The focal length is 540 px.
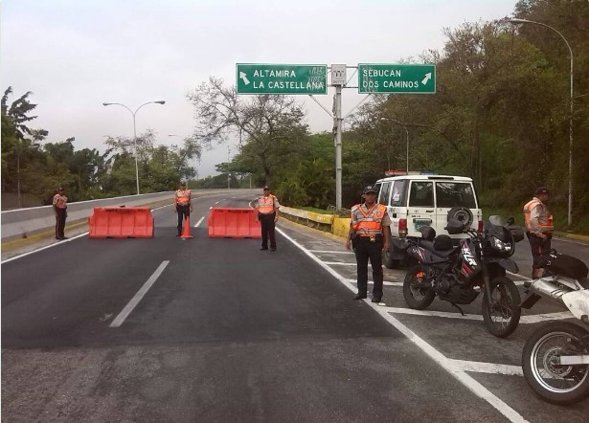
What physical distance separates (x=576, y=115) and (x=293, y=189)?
20.0 meters

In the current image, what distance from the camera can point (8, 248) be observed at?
46.2 ft

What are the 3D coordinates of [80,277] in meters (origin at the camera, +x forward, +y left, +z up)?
(9.62, 3.81, -1.17)

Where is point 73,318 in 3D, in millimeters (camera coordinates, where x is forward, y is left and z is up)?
(6695, 2747, -1326)

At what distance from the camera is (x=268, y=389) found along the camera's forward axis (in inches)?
174

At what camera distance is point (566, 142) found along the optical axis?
20.0 m

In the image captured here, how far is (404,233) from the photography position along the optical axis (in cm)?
1012

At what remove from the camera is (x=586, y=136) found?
1888 cm

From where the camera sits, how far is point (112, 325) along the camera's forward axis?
6.35 metres

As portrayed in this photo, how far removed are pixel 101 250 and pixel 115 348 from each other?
8.57 m

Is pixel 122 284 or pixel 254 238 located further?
pixel 254 238

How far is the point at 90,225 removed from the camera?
54.5ft

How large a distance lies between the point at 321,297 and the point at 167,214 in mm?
22588

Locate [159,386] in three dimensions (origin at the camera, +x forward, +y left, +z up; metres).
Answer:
(4.49, 1.12, -1.45)

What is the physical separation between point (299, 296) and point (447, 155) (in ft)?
109

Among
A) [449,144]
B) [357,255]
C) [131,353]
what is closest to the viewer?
[131,353]

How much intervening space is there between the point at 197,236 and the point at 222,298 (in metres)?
9.24

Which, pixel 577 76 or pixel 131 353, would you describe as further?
pixel 577 76

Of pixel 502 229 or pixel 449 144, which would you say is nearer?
pixel 502 229

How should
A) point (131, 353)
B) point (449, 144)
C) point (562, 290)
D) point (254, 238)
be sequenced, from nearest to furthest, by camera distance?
point (562, 290), point (131, 353), point (254, 238), point (449, 144)

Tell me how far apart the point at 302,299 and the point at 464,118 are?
25.0 meters

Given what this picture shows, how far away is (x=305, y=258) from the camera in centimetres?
1224

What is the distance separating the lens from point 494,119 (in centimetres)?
2531
